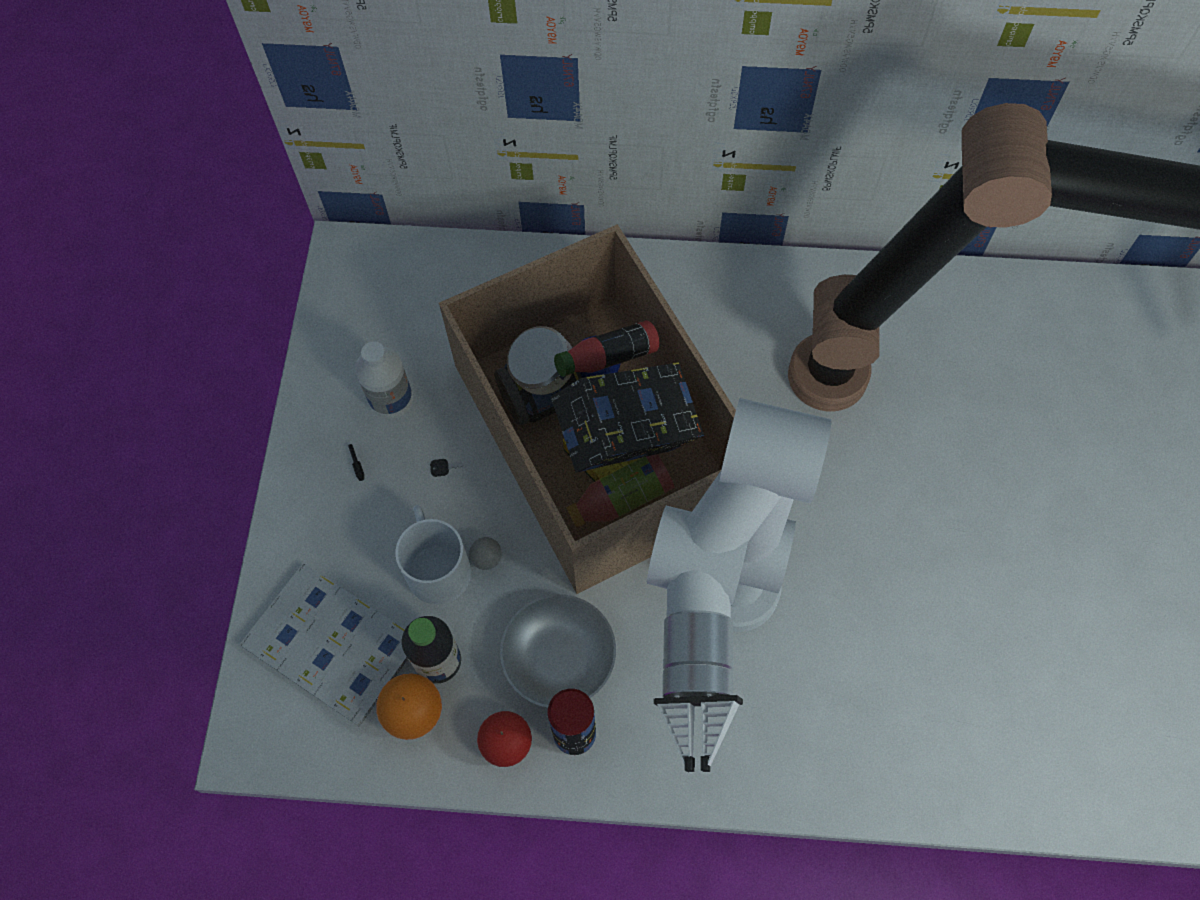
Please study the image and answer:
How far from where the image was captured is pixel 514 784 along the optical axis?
4.650ft

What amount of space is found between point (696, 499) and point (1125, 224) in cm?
76.8

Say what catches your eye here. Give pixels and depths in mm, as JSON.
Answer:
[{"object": "bowl", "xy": [557, 648], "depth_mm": 1482}, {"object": "bottle", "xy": [431, 649], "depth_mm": 1372}]

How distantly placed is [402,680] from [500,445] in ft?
1.128

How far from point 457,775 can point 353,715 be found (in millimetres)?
149

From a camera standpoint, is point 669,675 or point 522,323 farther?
point 522,323

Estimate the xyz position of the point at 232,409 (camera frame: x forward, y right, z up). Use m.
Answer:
(2.388, -0.750, 0.083)

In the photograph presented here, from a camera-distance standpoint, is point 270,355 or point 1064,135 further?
point 270,355

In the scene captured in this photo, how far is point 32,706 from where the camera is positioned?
2.140 m

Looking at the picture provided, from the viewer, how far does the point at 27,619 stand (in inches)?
86.95

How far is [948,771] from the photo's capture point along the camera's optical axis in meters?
1.417

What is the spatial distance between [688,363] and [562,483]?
0.239 m

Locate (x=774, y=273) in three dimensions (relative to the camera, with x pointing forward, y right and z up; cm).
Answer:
(171.5, 25.6, 25.9)

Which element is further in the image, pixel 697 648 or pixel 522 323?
pixel 522 323

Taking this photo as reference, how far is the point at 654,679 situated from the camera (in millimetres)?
1468

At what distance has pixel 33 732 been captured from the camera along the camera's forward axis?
2.120m

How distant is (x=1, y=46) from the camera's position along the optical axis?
2.802 metres

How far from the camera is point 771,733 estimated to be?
1.439 m
